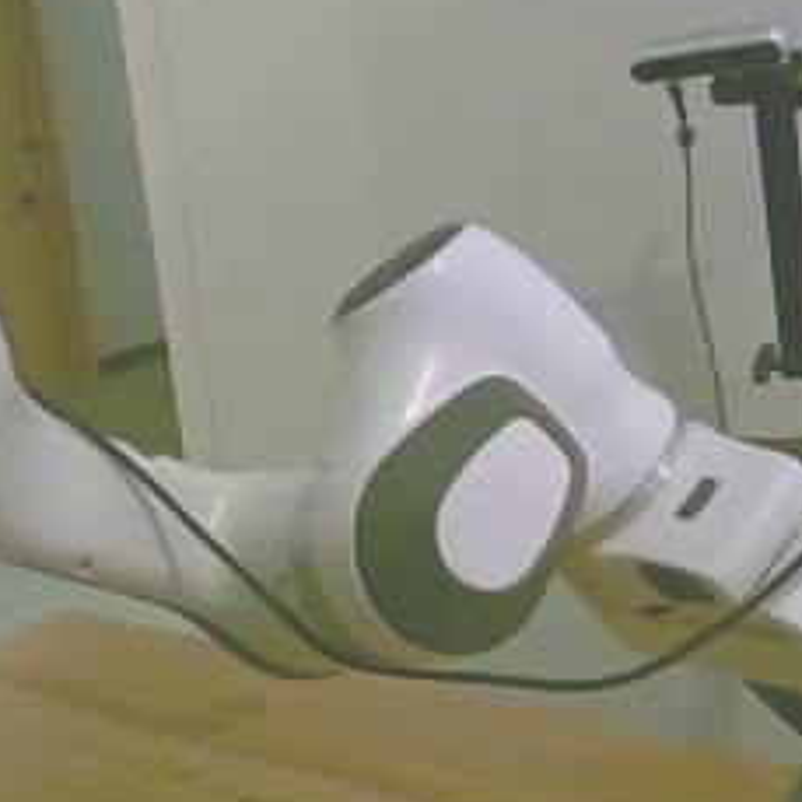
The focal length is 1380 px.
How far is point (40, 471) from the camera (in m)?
0.543
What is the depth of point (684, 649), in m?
0.651
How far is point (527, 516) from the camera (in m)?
0.511
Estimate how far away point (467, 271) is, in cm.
54.0
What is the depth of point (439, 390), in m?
0.526
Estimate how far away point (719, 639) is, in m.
0.606
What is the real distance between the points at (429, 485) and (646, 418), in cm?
12.1
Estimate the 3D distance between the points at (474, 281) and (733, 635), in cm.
19.5
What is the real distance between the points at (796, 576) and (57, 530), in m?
0.287
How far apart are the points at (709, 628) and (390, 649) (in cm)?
17.0
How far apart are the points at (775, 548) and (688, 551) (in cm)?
3.2
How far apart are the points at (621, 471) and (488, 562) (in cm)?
8.9
